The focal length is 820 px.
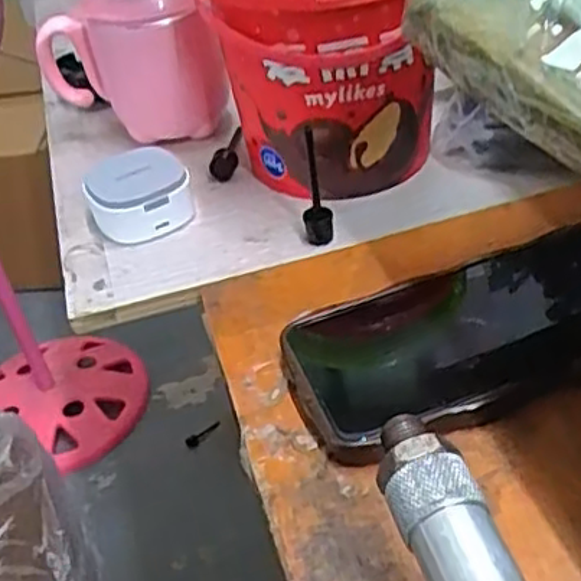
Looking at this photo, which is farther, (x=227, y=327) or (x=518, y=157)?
(x=518, y=157)

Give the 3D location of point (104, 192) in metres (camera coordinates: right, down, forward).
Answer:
(-0.098, -0.052, 0.436)

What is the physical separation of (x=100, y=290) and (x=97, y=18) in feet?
0.51

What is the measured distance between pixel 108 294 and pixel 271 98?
5.13 inches

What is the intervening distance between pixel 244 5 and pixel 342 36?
0.05 m

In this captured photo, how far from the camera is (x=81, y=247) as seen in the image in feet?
1.46

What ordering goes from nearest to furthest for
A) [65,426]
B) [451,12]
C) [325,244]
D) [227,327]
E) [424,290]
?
[451,12], [227,327], [325,244], [424,290], [65,426]

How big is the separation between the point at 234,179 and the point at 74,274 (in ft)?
0.36

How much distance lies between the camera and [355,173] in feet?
1.44

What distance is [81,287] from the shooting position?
0.42 m

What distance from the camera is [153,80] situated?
50.5 centimetres

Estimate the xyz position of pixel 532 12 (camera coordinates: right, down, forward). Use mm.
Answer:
(78, -90, 263)

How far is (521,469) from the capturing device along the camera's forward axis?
0.29 m

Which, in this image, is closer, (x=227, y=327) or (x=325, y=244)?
(x=227, y=327)

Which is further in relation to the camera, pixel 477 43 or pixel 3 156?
pixel 3 156

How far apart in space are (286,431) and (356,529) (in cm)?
5.4

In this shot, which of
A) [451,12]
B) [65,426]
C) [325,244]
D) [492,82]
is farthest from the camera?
[65,426]

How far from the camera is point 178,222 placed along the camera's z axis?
0.44 metres

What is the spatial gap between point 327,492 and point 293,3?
0.22m

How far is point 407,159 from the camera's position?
447 mm

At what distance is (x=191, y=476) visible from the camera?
4.001 feet

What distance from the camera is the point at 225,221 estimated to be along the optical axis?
0.45 metres

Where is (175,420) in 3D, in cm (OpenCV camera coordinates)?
(-18.3, 20.7, 130.4)
